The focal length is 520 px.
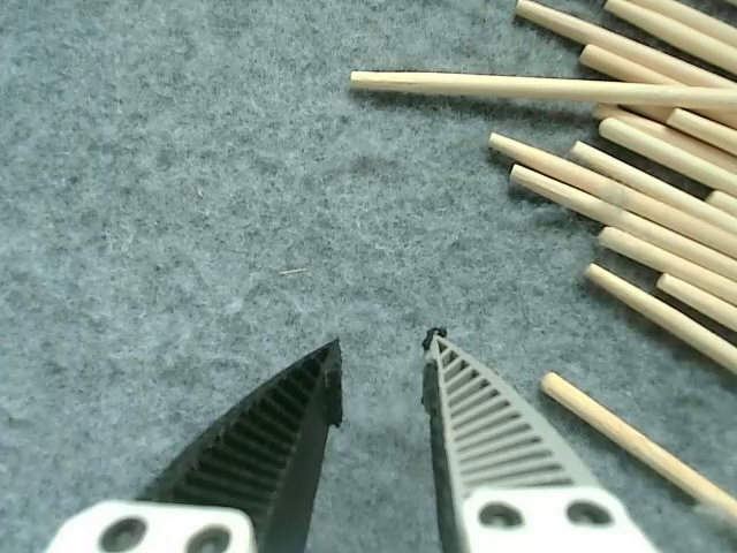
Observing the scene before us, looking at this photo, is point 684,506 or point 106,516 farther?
point 684,506

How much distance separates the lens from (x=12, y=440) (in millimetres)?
144

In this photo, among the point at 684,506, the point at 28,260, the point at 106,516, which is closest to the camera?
the point at 106,516

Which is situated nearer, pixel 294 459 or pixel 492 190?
pixel 294 459

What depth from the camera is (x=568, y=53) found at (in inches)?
6.04

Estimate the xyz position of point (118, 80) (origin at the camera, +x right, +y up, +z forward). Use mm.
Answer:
(-77, 60, 160)

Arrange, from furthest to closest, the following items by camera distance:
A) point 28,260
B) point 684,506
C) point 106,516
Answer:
point 28,260 → point 684,506 → point 106,516

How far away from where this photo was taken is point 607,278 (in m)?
0.138

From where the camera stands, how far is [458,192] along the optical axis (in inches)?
5.82

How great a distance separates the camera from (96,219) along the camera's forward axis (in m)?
0.153

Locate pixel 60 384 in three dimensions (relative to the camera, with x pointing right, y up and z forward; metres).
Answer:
(-0.086, -0.030, 0.145)

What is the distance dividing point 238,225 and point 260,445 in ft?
0.249

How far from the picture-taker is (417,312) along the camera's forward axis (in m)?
0.143

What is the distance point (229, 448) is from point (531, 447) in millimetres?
50

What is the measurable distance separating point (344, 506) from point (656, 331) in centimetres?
9.4

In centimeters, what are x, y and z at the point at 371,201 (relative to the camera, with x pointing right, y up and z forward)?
(0.1, 2.2, 14.9)

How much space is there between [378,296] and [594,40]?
0.096 m

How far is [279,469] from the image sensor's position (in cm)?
8.6

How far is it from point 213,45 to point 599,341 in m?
0.142

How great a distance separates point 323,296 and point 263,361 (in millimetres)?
24

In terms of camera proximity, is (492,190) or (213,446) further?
(492,190)

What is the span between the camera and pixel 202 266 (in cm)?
14.8

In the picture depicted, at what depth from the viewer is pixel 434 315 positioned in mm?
142
